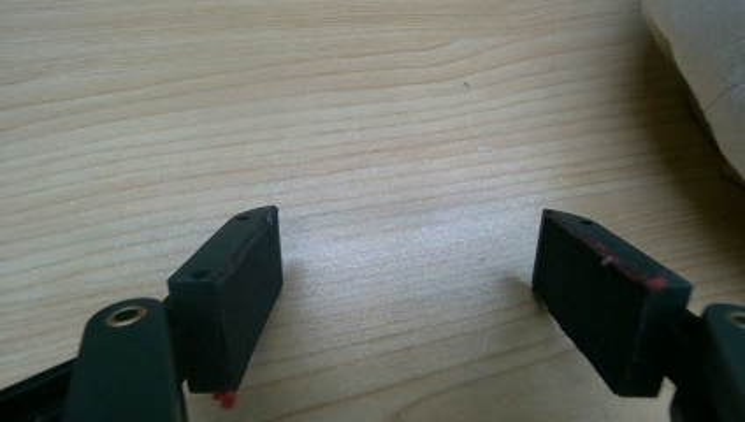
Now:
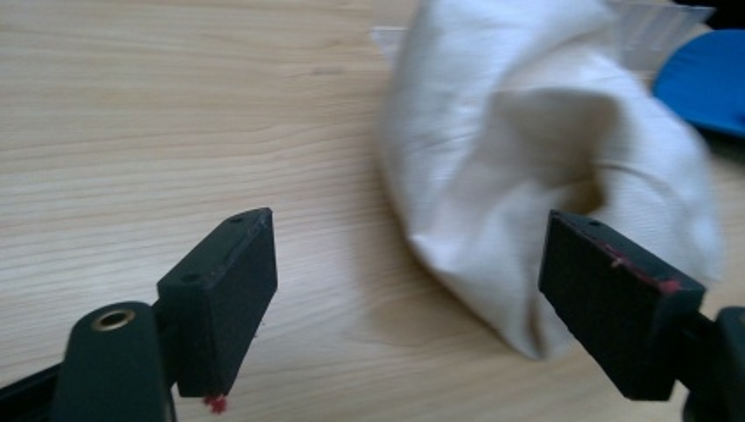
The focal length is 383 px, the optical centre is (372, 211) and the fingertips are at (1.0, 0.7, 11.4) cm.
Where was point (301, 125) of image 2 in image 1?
[492, 39]
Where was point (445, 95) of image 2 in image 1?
out of view
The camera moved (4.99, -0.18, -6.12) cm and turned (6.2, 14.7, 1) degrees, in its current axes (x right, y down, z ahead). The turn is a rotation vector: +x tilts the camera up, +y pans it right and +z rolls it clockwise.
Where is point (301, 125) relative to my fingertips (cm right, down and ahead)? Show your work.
In image 1: (492, 39)
Lens distortion: small
With the camera's turn undone = (492, 39) rotated by (-6.2, -14.7, -1) degrees = (385, 92)
Parallax in x = 385 − 301 = 84 px
Pixels from centre = 385 − 372 = 13 px
Depth = (focal length × move right − pixels from centre × move ahead) ÷ parallax = (383 × 4.99 − 13 × (-6.12)) ÷ 84 = (1911.17 − (-79.56)) ÷ 84 = 1990.73 ÷ 84 = 23.7 cm
Right of the camera = (x − centre x) × depth ÷ focal length = (301 − 372) × 23.7 ÷ 383 = -4.4 cm
Down from the camera = (y − centre y) × depth ÷ focal length = (125 − 211) × 23.7 ÷ 383 = -5.3 cm
From the fingertips = (right, down, depth) − fingertips = (-4.4, -5.3, 23.7) − (1.0, 0.7, 11.4) = (-5.4, -6.0, 12.3) cm
Between the fingers? no
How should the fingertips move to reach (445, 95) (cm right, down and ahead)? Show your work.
In image 1: out of view, so can't triangulate
Depth ≈ 16.4 cm
Right of the camera = (x − centre x) × depth ÷ focal length = (445 − 372) × 16.4 ÷ 383 = 3.1 cm
Down from the camera = (y − centre y) × depth ÷ focal length = (95 − 211) × 16.4 ÷ 383 = -5.0 cm
From the fingertips = (right, down, depth) − fingertips = (3.1, -5.0, 16.4) − (1.0, 0.7, 11.4) = (2.1, -5.7, 5.0) cm
Between the fingers? no
